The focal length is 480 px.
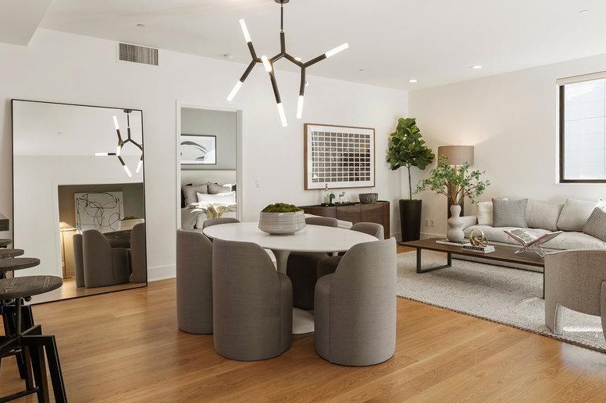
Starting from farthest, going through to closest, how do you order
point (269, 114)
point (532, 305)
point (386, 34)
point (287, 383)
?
point (269, 114)
point (386, 34)
point (532, 305)
point (287, 383)

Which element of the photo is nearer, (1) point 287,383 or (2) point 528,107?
(1) point 287,383

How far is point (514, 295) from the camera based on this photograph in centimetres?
434

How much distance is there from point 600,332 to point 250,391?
2.51m

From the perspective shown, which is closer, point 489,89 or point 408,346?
point 408,346

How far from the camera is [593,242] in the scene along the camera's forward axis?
4927 millimetres

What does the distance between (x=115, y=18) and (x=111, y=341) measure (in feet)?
9.10

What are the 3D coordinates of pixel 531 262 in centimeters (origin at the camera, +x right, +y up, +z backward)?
(202, -54, -414)

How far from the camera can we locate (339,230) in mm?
3663

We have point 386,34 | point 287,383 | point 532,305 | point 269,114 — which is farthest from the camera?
point 269,114

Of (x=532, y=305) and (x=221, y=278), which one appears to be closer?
(x=221, y=278)

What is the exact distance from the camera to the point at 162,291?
482 cm

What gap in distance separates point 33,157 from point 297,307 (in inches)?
111

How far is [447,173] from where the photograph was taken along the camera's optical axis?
635cm

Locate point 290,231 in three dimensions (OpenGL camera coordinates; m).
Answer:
(-0.09, -0.22, -3.44)

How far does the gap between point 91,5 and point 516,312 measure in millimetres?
4237

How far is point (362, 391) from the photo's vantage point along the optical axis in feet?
8.07

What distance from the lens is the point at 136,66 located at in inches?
203

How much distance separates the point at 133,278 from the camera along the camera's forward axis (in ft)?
16.5

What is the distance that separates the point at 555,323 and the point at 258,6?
10.9 ft

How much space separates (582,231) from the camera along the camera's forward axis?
5.44 meters

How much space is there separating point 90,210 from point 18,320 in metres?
3.05

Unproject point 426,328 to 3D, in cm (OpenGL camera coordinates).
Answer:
(92, -95, -347)
